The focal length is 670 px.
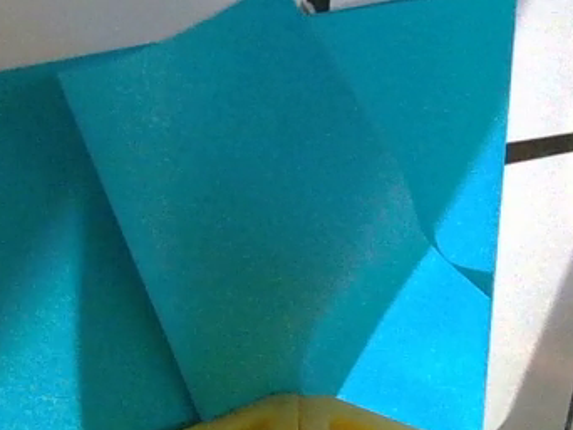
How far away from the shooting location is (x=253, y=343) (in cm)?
8.5

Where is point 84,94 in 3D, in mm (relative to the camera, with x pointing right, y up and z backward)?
(-19, 11, -62)

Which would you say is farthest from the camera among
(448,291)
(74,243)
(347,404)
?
(448,291)

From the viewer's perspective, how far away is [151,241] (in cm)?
7.1

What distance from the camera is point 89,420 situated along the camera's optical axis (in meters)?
0.07

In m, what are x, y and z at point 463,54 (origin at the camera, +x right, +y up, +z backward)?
(0.026, 0.024, -0.096)

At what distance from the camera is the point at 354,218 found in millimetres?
92

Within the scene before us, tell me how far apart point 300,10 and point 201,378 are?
0.04 meters

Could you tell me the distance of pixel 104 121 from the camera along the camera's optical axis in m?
0.06

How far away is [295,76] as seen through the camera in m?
0.08

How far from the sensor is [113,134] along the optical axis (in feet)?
0.21

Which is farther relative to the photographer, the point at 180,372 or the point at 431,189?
the point at 431,189

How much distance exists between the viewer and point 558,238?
5.48 inches

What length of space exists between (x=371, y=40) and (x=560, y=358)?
4.19 inches

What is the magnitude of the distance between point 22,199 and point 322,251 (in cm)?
4.1

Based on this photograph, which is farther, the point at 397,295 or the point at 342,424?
the point at 397,295
